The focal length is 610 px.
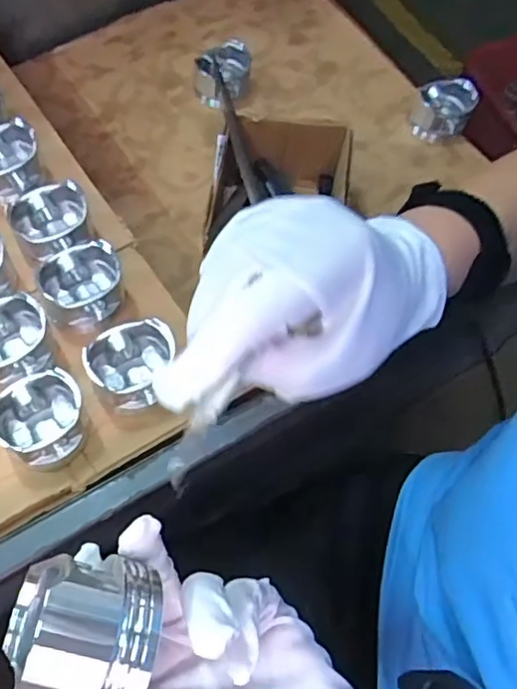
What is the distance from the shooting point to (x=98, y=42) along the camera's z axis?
0.903m

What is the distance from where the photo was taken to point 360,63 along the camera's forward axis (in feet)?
3.076

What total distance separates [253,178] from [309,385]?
0.532m

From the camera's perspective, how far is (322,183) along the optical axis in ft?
2.629

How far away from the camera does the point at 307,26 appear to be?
3.133ft

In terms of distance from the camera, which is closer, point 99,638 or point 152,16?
point 99,638

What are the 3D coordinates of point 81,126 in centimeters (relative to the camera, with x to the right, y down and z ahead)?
(-23.9, -28.3, 82.2)

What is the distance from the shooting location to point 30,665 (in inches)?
8.76

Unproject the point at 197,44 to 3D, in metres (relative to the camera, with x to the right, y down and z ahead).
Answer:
(-0.093, -0.420, 0.917)

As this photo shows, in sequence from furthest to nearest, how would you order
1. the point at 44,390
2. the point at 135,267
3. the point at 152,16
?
the point at 152,16, the point at 135,267, the point at 44,390

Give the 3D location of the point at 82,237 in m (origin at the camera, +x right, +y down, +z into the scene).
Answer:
(-0.171, -0.100, 0.581)

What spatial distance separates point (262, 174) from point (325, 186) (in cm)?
8.1

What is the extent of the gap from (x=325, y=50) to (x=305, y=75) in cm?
5.2

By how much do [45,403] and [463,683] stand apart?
369 mm

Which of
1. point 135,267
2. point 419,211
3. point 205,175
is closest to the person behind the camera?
point 419,211

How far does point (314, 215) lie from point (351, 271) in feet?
0.093

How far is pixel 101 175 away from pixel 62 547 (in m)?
0.539

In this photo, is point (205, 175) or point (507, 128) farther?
point (507, 128)

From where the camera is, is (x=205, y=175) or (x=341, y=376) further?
(x=205, y=175)

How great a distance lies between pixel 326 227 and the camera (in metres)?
0.253

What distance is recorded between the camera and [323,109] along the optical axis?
871mm

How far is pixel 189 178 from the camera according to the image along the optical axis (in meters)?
0.811

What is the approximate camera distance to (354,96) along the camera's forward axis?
904 millimetres
